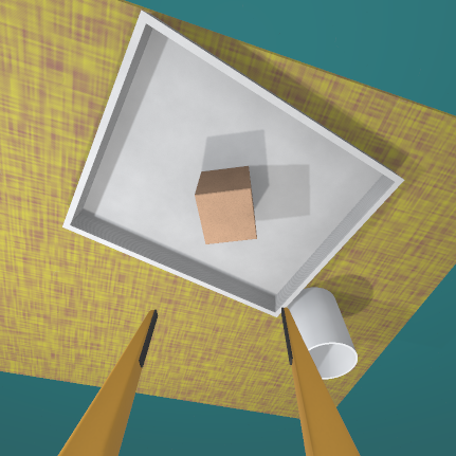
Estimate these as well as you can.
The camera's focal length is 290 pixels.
The side of the gripper that the tray at (216, 129) is on is the left.
The end effector reaches the mug at (324, 329) with its fingertips after moving 4.7 inches right, 8.3 inches down and 6.1 inches forward.
Looking down the gripper's axis, the fingertips are behind the tray at (216, 129) by 8.9 inches.
The jaws are nearer to one of the box at (225, 205) and the spot at (404, 307), namely the box at (225, 205).
The arm's lateral step to align the jaws with the spot at (260, 162) is 1.4 inches right.
Depth-wise, along the approach, the spot at (260, 162) lies in front of the fingers by 8.9 inches.
In the end effector's frame, the tray at (216, 129)'s up/down displacement from the approach line is 1.1 inches up.
